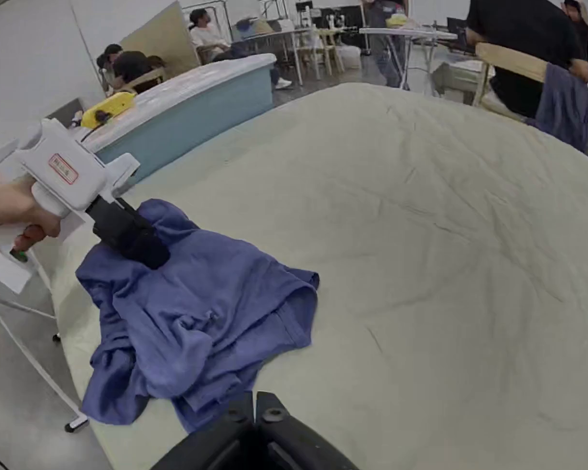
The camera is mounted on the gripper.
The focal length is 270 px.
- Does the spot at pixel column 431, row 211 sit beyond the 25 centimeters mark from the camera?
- yes
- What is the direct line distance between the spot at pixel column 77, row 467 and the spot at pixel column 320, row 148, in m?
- 1.467 meters
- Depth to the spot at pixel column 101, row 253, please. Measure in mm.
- 247 millimeters
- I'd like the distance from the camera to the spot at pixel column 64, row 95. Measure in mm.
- 2754 millimeters
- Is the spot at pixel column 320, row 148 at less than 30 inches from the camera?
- yes
